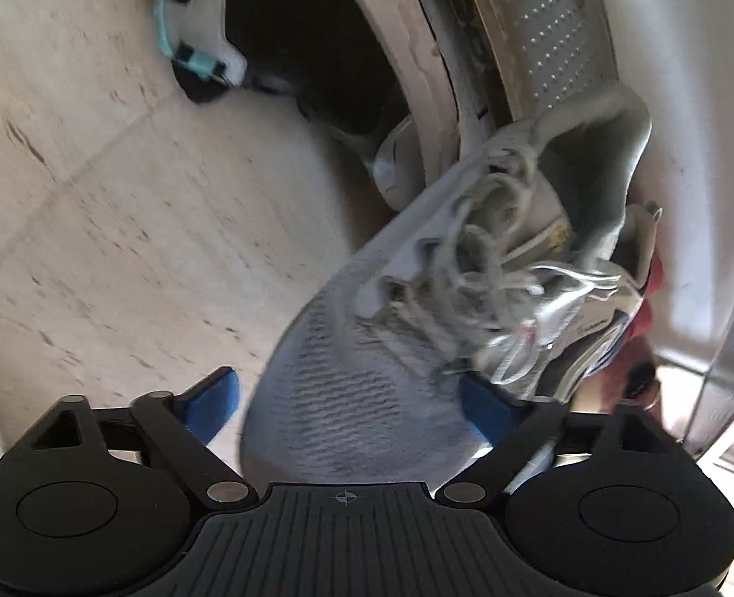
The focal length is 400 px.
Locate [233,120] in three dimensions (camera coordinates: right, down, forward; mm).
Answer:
(-70, -93, 186)

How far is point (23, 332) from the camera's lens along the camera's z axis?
0.134m

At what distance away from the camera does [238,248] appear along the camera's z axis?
0.212m

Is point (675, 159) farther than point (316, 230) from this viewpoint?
Yes

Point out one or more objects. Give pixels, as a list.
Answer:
- grey mesh sneaker (369, 376)
- metal shoe rack (547, 26)

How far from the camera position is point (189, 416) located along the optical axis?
0.311 ft

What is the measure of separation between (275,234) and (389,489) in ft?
0.611

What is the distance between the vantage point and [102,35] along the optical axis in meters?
0.126

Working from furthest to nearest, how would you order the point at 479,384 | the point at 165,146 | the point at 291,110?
the point at 291,110, the point at 165,146, the point at 479,384

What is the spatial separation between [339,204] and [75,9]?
19.8 centimetres

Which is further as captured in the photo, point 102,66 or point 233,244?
point 233,244

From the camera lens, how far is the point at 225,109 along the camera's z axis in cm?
18.1

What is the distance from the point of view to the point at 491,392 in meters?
0.115

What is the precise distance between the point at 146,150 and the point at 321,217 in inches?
4.61

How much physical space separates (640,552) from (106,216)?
21.5 centimetres

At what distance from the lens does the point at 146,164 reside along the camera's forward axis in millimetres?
163

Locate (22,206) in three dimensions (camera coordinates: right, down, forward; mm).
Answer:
(-153, -39, 125)

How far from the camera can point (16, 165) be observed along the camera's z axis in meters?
0.119
